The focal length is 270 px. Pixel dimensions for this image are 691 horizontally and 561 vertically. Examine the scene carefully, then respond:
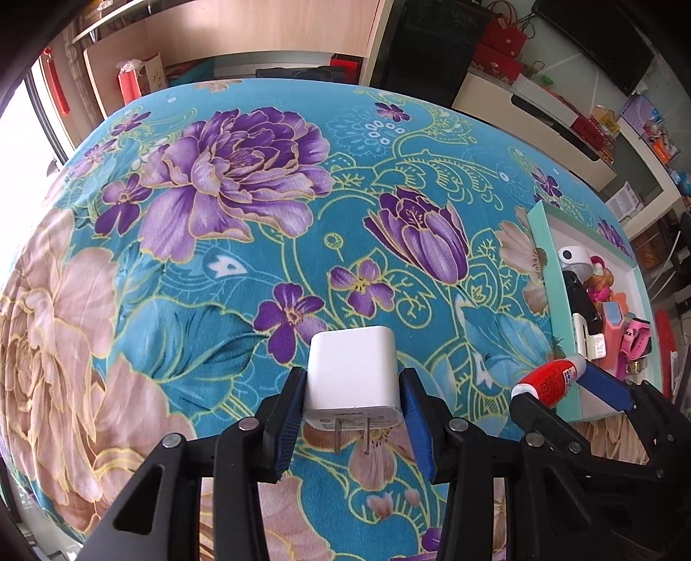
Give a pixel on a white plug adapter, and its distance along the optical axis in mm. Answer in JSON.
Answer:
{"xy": [352, 370], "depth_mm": 105}

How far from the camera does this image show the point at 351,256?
0.597ft

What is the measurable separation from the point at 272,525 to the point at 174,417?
86mm

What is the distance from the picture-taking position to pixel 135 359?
126 millimetres

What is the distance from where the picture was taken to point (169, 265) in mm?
153

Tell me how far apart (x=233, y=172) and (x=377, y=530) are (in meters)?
0.287

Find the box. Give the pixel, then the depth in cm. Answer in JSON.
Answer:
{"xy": [546, 276], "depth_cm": 20.8}

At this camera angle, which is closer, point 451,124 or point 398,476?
point 398,476

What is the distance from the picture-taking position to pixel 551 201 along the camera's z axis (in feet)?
0.877

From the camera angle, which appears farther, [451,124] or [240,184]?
[451,124]

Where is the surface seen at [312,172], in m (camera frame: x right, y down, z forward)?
(-0.033, -0.114, 0.207)

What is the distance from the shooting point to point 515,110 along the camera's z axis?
2.787 ft

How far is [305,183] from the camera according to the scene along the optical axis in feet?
0.657

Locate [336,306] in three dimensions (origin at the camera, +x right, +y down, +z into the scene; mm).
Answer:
(-9, 1, 165)

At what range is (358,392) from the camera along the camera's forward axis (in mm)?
100

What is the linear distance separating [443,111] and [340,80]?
3.161 feet

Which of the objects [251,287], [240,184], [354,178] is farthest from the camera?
[354,178]

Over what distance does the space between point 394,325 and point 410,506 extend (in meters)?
0.118

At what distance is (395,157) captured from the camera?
0.231m
